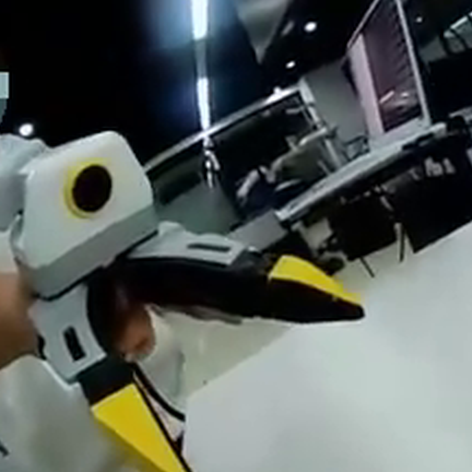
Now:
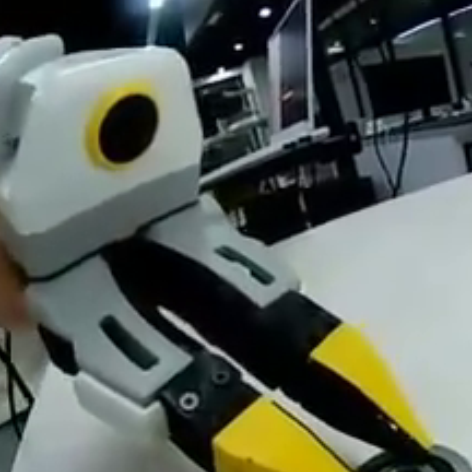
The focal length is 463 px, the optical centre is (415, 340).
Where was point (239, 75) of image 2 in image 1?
[296, 92]
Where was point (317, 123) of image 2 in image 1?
[433, 119]
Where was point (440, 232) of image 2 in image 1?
out of view
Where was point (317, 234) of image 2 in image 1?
[465, 237]
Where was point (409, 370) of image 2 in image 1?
out of view
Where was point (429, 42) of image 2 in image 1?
out of view
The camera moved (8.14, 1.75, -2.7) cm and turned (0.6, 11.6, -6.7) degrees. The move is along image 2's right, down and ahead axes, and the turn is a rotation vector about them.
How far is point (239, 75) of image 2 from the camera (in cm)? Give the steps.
Match in image 1: (296, 92)
Lens distortion: too large to triangulate
Depth ≈ 415.1 cm
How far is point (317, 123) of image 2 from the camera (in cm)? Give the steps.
Match in image 1: (433, 119)
Lens distortion: too large to triangulate
Depth ≈ 61.7 cm
